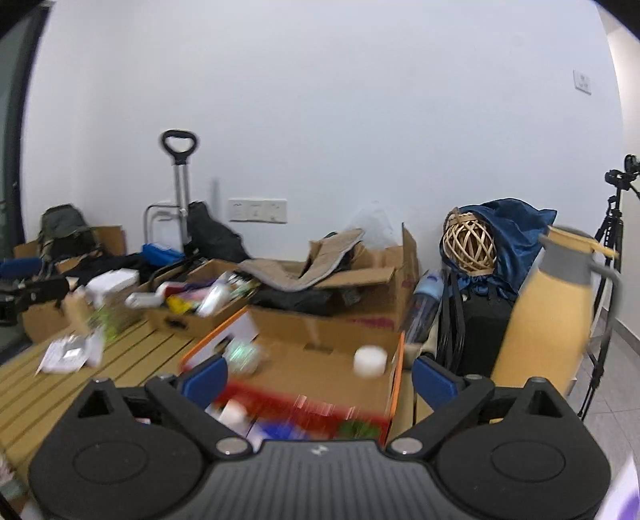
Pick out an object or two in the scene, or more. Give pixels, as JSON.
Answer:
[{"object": "slatted wooden table", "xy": [60, 384]}]

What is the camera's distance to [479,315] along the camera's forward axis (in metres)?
0.663

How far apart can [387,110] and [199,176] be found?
79.9 cm

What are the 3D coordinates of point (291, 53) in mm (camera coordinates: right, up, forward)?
(-114, 888, 860)

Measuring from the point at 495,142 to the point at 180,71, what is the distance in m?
1.342

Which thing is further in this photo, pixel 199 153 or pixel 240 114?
pixel 199 153

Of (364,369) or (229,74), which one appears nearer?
(364,369)

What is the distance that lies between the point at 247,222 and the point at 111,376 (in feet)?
2.708

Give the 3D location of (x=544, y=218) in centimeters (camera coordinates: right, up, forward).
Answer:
(64.4, 20.4, 66.6)

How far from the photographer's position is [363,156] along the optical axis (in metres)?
0.946

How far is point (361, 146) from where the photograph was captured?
93.5 cm

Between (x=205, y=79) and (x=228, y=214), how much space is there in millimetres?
627

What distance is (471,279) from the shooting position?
809mm

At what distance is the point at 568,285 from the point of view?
0.932ft

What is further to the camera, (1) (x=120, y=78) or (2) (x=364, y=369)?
(1) (x=120, y=78)

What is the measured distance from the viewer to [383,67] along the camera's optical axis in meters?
0.808

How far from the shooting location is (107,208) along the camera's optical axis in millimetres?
1320

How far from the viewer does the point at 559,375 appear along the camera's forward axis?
0.297 meters
